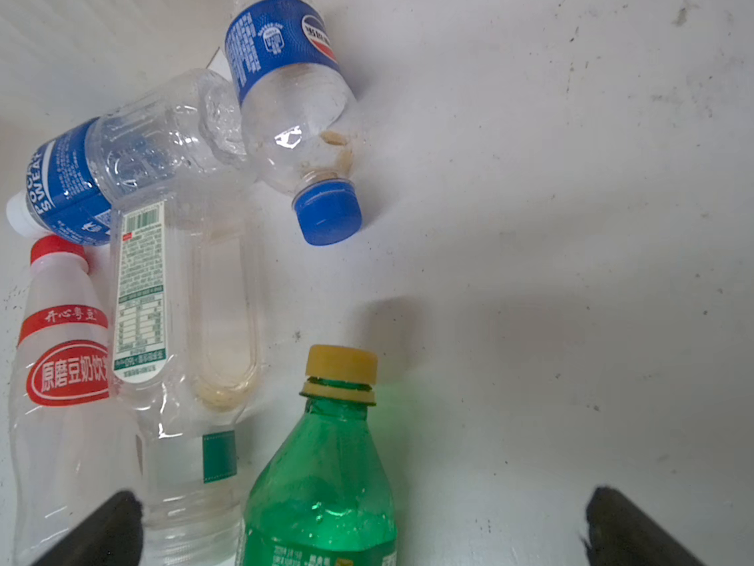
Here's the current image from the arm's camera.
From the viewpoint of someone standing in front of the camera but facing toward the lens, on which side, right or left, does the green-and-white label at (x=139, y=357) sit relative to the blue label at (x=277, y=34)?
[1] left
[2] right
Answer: [2]
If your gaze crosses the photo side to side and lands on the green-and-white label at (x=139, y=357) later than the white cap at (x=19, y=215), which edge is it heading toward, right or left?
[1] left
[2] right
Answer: [2]
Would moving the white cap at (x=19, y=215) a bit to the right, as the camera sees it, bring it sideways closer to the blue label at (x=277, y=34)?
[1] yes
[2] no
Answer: [1]
